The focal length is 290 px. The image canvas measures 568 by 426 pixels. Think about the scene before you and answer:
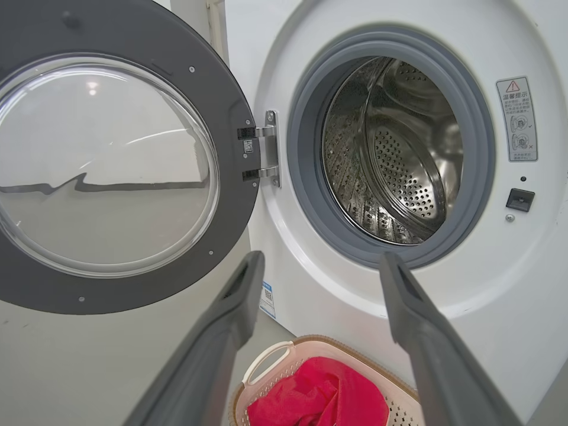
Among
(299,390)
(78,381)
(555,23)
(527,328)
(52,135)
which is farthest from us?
(78,381)

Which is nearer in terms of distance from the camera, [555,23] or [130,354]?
[555,23]

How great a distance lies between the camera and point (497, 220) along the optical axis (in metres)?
0.299

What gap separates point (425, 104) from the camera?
0.565 metres

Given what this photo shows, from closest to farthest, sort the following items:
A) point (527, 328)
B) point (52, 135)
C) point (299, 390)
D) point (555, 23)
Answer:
point (555, 23) → point (527, 328) → point (52, 135) → point (299, 390)

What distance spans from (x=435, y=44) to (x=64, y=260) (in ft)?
1.791

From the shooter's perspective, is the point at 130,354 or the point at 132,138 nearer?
the point at 132,138

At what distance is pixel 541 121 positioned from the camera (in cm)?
24.2

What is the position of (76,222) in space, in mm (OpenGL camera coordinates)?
(-287, -13, -419)

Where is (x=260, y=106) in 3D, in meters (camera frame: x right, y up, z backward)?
(-0.043, 0.188, -0.518)

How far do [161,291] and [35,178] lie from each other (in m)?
0.246

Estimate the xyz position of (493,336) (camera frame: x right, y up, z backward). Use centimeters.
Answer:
(24.6, -14.8, -31.9)

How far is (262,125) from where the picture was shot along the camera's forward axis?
0.533 m

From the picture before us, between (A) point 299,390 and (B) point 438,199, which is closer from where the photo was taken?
(A) point 299,390

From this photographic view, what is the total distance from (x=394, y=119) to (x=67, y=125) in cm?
59.4

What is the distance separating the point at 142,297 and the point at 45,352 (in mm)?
431

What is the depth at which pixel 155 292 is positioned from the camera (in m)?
0.511

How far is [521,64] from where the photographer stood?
239 millimetres

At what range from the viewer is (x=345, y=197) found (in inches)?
24.04

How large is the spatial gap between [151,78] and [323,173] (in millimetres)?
319

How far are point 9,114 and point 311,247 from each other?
0.459 metres

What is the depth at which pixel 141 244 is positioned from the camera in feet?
1.544

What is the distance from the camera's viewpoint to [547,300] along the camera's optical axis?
267 millimetres
